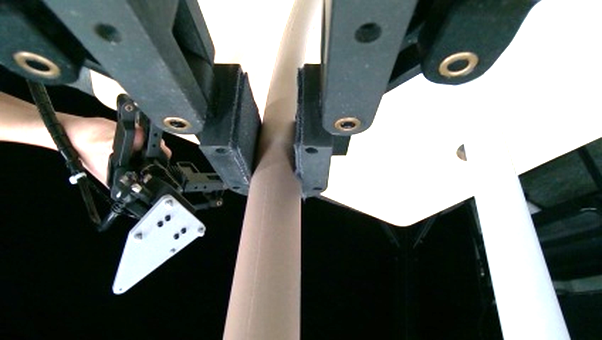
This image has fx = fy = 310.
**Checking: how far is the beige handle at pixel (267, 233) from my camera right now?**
8.1 cm.

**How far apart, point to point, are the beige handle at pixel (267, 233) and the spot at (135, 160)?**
22.6 cm.

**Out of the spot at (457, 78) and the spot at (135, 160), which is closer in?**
The spot at (457, 78).

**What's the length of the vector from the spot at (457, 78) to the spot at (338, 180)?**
47.9 cm.

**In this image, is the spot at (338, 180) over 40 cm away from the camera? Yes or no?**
Yes.

